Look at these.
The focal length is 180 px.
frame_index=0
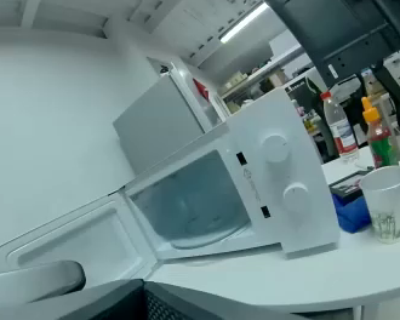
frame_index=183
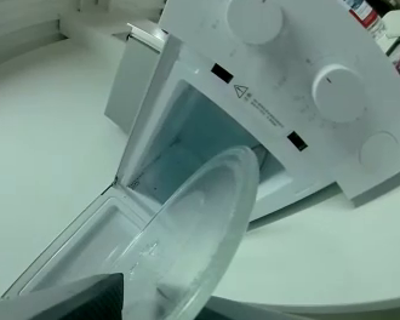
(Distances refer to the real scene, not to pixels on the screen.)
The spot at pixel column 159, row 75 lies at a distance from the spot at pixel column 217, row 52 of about nine centimetres.
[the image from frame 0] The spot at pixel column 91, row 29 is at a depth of one hundred seventy-three centimetres.
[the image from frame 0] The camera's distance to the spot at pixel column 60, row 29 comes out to one hundred thirty-six centimetres.
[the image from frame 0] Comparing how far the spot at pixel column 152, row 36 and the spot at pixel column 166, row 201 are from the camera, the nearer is the spot at pixel column 166, row 201.
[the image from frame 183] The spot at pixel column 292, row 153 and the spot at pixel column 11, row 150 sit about one hundred thirty-two centimetres from each other.
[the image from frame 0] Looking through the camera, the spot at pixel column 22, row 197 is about sixty-two centimetres away.
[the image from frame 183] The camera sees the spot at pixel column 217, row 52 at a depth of sixteen centimetres.
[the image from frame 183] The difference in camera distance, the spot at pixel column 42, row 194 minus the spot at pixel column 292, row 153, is fifty-two centimetres.
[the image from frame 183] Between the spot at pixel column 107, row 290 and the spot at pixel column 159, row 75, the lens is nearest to the spot at pixel column 107, row 290.
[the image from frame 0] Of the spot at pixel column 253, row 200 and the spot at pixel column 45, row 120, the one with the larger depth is the spot at pixel column 45, row 120.
